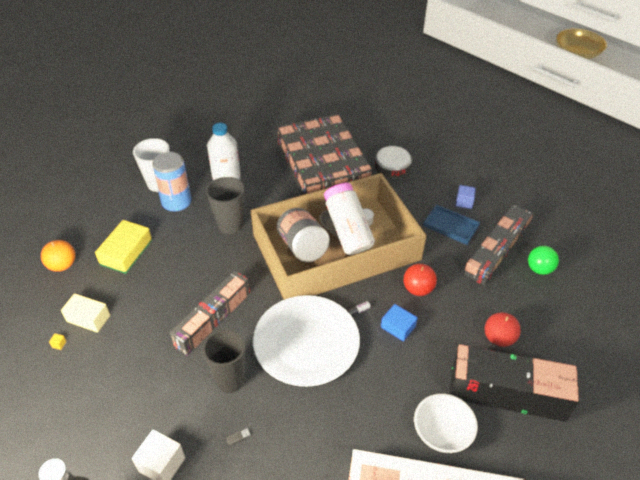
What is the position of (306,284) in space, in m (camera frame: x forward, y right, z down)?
(1.206, -0.026, 0.086)

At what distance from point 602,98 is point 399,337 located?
2.968 ft

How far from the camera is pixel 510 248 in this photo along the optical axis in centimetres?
131.0

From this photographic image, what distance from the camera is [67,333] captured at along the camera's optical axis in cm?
117.8

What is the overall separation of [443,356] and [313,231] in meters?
0.335

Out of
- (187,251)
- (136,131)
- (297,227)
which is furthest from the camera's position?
(136,131)

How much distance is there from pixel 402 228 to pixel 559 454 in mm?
531

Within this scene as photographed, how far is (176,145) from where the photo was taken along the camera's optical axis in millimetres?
1549

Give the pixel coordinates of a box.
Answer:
(498, 244)

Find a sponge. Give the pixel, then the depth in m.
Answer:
(124, 246), 1.272 m

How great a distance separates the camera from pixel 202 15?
1.977 metres

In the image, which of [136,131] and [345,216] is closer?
[345,216]

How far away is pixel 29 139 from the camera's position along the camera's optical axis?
1.561 meters

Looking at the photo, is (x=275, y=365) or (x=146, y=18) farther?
(x=146, y=18)

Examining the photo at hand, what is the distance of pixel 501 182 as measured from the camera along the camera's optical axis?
4.807 ft

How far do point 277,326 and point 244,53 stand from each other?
97.2cm

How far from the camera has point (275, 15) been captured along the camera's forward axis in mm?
1980

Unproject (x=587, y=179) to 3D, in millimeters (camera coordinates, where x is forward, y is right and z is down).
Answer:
(1474, 630, -143)

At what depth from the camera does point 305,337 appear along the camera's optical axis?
3.840 ft
